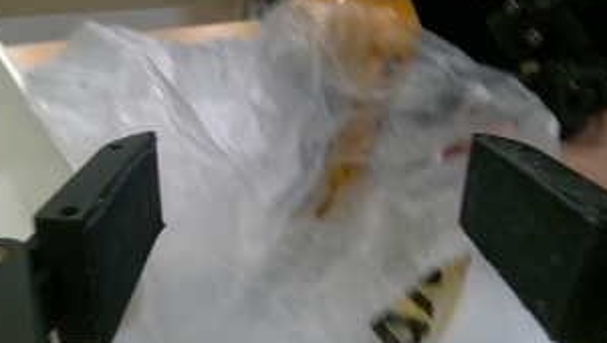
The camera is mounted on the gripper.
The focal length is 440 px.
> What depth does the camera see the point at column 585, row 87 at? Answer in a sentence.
The range from the camera to the point at column 585, row 87 is 22.3 cm.
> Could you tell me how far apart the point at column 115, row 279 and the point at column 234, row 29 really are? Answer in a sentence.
distance from the point at column 115, row 279 to the point at column 234, row 29 is roughly 51.9 cm
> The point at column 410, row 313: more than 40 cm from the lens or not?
No
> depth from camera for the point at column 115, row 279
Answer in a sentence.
The point at column 115, row 279 lies at roughly 7.6 cm from the camera.
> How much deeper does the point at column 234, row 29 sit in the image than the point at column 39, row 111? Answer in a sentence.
Seen from the camera, the point at column 234, row 29 lies further off than the point at column 39, row 111 by about 38.9 cm.
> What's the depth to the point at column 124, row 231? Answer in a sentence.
Measured from the camera, the point at column 124, row 231 is 7.9 cm away.
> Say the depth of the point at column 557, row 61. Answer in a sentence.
From the viewpoint of this photo, the point at column 557, row 61 is 23.1 cm away.
